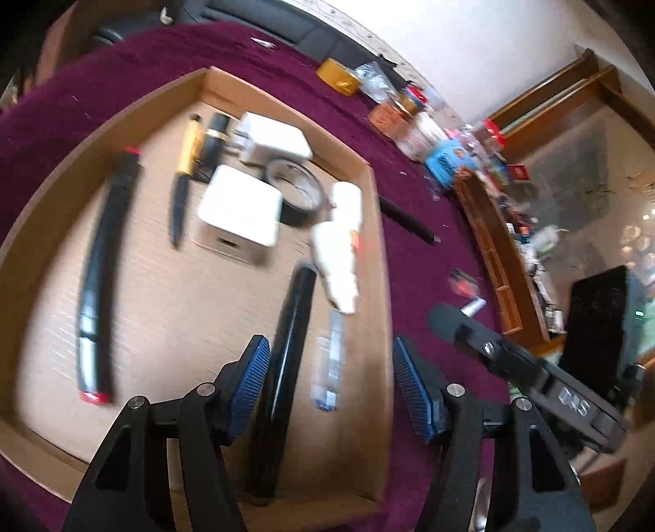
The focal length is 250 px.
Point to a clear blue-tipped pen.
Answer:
[330, 368]

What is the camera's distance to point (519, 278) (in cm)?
88.2

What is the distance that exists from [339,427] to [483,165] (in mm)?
611

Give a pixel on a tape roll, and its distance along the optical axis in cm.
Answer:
[299, 192], 20.3 cm

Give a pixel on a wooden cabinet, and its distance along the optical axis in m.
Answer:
(504,262), 0.960 m

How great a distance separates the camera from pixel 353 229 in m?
0.203

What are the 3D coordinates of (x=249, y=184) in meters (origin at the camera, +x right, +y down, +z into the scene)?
(-0.048, -0.056, 0.143)

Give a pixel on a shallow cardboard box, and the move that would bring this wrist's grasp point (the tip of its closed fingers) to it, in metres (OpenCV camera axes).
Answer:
(379, 262), offset (0.039, -0.045, 0.055)

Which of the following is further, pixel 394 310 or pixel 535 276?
pixel 535 276

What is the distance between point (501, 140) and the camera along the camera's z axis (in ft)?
1.355

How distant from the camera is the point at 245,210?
0.440 ft

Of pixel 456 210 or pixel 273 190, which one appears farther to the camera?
pixel 456 210

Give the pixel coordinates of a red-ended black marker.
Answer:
(102, 266)

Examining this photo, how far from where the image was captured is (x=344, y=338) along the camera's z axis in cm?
17.0

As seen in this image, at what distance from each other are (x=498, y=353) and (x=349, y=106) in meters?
0.525

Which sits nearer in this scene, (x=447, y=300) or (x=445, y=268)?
(x=447, y=300)

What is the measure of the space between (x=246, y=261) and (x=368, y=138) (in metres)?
0.376

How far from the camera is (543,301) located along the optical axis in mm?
793

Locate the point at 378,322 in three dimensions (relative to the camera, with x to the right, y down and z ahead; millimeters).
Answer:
(34, 31, 162)

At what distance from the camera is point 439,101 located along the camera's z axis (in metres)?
0.478

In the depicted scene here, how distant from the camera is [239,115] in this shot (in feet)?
0.648

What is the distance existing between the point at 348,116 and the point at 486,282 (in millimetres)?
471
